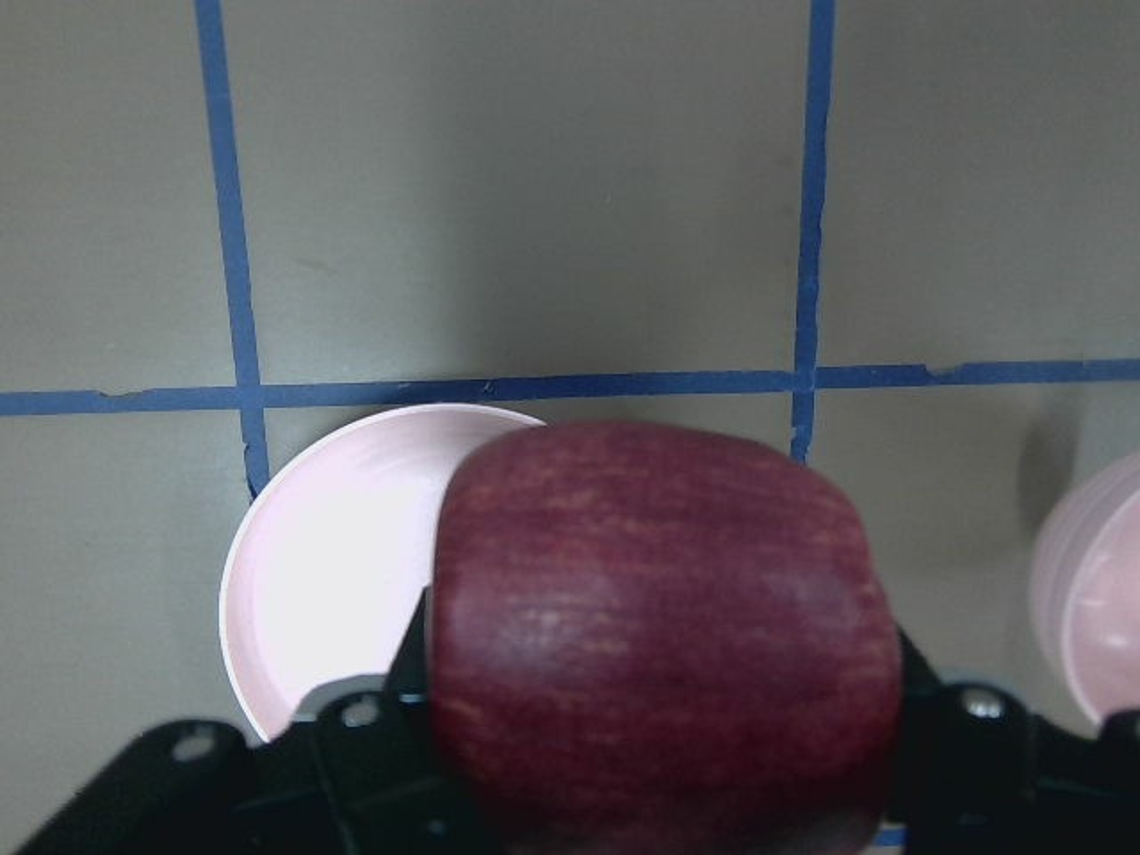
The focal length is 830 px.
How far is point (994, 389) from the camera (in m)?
0.376
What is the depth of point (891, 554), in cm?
39.3
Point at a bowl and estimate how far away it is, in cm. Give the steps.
Pixel: (326, 574)
Endpoints: (242, 708), (432, 405)
Apparent span = √((432 − 242)² + (708 − 405)²) = 358 px
Real span ≈ 15.8 cm
Distance from the camera = focal length × real span / apparent span = 830 × 15.8 / 358 = 36.6 cm
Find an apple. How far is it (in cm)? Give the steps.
Pixel: (667, 659)
Endpoints: (430, 638), (896, 638)
Apparent span = 896 − 430 = 466 px
Real span ≈ 6.9 cm
Distance from the camera = focal length × real span / apparent span = 830 × 6.9 / 466 = 12.3 cm
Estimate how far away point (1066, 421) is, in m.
0.381
